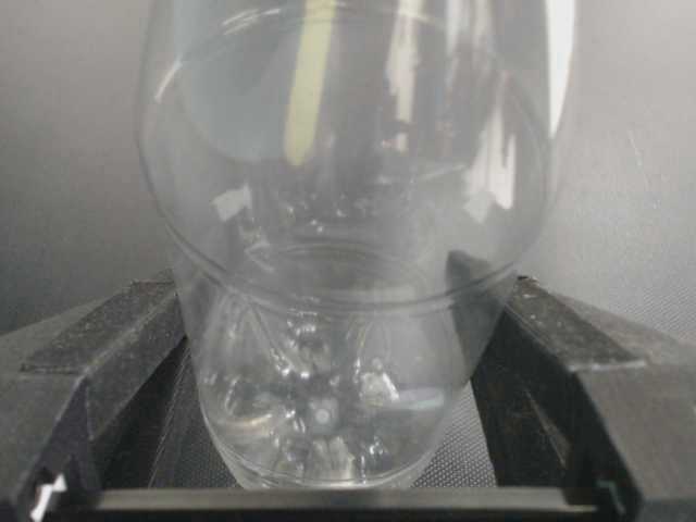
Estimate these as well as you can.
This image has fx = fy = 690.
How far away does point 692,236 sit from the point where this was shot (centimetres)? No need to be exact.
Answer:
about 18 centimetres
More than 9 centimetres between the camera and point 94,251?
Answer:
yes
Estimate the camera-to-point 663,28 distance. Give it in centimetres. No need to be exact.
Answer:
about 22 centimetres
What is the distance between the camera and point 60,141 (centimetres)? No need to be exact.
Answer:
about 18 centimetres
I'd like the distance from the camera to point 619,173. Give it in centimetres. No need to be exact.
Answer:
about 18 centimetres
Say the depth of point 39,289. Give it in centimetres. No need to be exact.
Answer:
about 16 centimetres
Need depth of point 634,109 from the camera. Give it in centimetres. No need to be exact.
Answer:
about 20 centimetres
